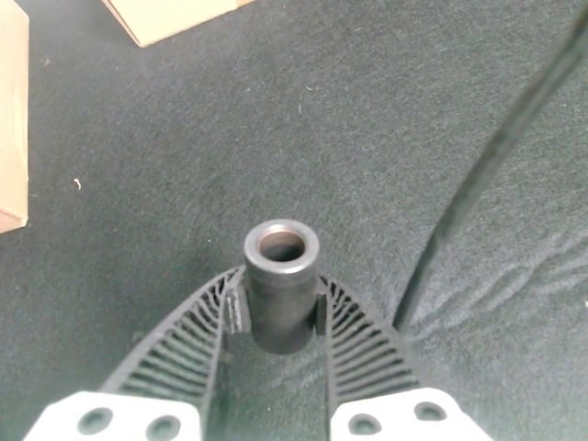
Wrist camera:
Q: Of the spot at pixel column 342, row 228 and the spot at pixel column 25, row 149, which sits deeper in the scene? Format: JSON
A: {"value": "spot at pixel column 25, row 149"}
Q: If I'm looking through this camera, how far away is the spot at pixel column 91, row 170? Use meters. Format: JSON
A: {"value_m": 0.214}
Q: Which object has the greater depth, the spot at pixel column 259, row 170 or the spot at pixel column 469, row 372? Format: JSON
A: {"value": "spot at pixel column 259, row 170"}
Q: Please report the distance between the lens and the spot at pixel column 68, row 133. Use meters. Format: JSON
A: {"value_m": 0.224}
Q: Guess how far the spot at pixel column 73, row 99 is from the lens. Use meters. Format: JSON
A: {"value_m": 0.231}
